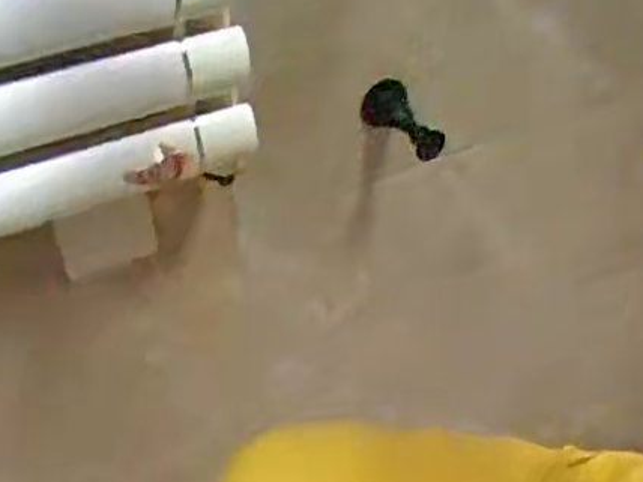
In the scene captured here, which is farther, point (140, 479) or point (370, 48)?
point (140, 479)

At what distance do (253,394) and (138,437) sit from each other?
140 millimetres

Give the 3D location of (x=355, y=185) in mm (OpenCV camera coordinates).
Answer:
(35, -57, 952)

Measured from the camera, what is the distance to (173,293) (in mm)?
965

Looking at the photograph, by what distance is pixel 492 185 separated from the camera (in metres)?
1.030

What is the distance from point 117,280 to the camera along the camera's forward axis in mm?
921

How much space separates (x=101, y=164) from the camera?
67.8 centimetres

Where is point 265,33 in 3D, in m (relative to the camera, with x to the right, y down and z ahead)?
(-0.044, -0.162, 0.729)

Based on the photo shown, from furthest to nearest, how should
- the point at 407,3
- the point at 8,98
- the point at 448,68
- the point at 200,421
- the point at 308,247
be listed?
the point at 200,421, the point at 308,247, the point at 448,68, the point at 407,3, the point at 8,98

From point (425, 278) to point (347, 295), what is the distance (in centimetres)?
9.8

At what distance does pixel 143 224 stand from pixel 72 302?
4.96 inches

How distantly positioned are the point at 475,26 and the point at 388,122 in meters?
0.123

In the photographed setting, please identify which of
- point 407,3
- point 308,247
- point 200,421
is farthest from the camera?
point 200,421

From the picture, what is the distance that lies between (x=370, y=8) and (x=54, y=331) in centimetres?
45.8

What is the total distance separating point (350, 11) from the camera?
0.738 m

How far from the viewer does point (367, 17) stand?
2.490 feet

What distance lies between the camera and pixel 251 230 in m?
0.949

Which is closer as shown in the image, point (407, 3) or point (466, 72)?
point (407, 3)

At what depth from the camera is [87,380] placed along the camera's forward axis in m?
1.007

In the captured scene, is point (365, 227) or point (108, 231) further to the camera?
point (365, 227)

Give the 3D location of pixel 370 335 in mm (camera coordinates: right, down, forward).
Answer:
(60, 115, 1127)

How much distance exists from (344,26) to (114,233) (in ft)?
0.948

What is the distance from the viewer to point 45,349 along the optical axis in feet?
3.144
